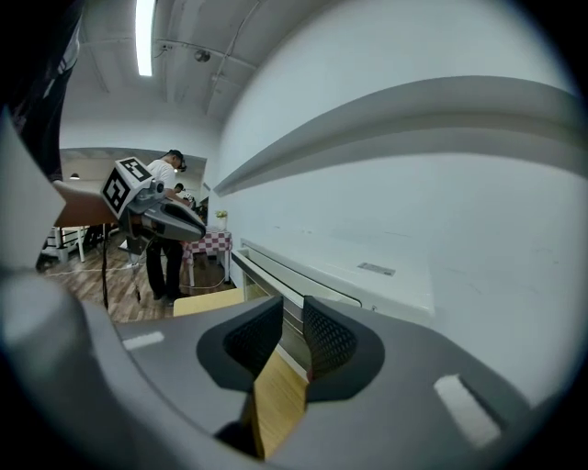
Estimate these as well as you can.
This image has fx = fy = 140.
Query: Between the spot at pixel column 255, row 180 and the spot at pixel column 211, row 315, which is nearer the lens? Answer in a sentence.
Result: The spot at pixel column 211, row 315 is the nearer one.
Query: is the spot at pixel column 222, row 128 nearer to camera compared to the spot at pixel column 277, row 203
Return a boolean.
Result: False
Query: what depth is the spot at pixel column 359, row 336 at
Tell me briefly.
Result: Roughly 52mm.
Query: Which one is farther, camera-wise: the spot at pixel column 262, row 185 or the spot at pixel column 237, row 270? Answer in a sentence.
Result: It's the spot at pixel column 237, row 270.
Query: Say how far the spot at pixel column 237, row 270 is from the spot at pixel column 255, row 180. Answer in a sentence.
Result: The distance is about 1139mm.
